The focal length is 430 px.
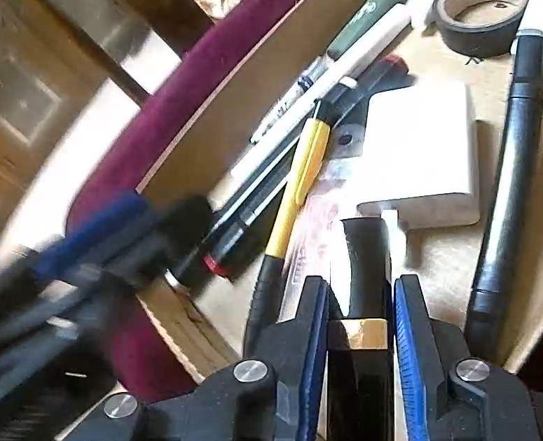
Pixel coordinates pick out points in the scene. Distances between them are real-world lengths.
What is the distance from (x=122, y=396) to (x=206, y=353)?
0.101 m

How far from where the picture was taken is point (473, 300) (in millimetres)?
130

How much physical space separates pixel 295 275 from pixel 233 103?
118 millimetres

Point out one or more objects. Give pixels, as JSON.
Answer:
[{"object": "gold band", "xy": [359, 340]}]

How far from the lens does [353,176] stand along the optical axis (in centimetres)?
18.8

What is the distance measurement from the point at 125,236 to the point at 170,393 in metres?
0.084

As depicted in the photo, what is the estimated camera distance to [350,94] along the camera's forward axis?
21.0cm

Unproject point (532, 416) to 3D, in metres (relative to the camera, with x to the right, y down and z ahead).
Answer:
(0.044, 0.036, 0.060)

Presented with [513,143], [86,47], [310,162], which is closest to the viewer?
[513,143]

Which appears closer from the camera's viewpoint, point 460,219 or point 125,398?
point 125,398

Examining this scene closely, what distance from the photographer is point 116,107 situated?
238.3 centimetres

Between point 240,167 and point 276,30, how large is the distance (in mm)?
90

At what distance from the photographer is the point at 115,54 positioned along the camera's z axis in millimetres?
2709

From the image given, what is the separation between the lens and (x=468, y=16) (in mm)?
206

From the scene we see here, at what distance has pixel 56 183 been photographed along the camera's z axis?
243.4 cm

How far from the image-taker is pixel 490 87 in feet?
0.587

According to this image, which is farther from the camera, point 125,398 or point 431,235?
point 431,235

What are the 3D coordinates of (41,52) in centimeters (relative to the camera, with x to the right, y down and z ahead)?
(-159.3, -104.5, 244.2)
